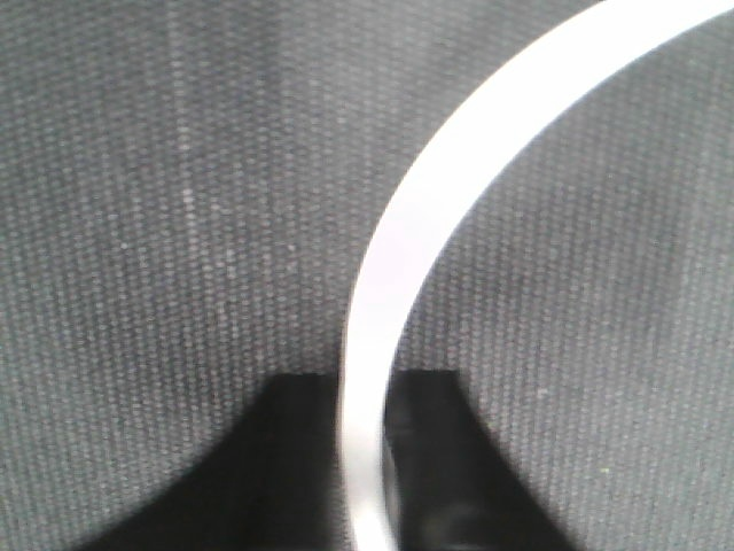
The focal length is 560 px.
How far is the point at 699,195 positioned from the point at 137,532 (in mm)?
106

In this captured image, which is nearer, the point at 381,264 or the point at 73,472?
the point at 381,264

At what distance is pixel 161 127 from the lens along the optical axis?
105mm

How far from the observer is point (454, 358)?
115mm

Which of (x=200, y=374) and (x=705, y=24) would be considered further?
(x=200, y=374)

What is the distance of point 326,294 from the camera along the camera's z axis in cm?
11.0

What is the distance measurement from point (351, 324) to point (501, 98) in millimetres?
45

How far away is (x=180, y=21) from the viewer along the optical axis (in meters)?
0.097

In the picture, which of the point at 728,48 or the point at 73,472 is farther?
the point at 73,472

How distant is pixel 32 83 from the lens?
0.334 ft

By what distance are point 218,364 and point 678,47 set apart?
0.101 meters

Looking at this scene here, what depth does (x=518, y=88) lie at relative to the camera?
0.090 metres

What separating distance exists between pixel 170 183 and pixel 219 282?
21 mm

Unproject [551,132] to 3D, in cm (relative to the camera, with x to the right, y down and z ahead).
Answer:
(3.5, -2.1, 10.0)

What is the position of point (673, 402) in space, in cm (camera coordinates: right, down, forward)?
(6.7, 3.2, 11.9)

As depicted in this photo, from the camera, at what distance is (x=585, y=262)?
0.108m

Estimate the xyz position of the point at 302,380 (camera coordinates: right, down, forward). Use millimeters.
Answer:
(-9, 23, 100)

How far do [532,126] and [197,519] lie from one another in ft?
0.245

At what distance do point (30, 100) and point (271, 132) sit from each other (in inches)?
1.70

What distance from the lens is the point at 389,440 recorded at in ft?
0.298

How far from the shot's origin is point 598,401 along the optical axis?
117 millimetres
